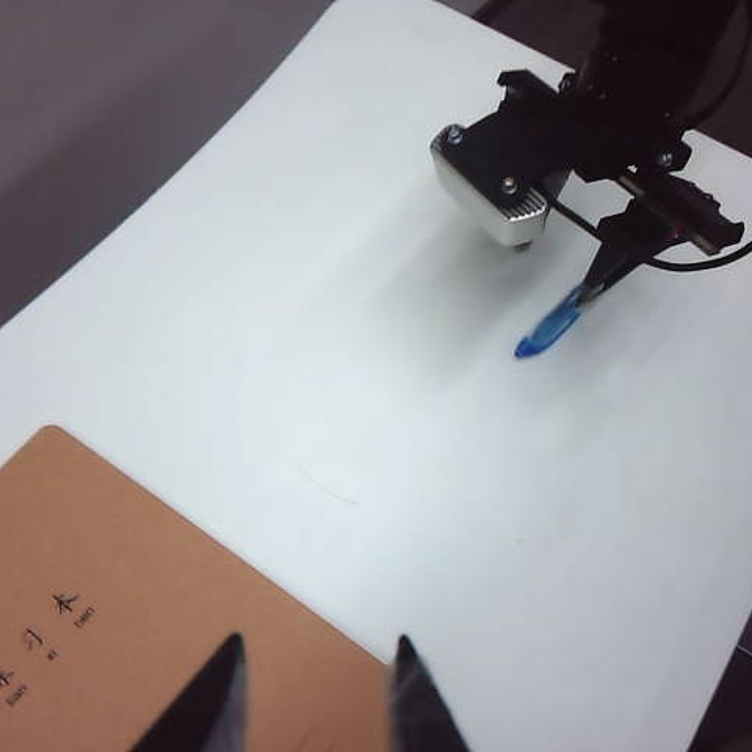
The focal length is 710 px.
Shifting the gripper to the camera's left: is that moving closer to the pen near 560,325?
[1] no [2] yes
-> 1
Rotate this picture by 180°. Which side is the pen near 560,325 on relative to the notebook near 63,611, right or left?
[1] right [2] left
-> 2
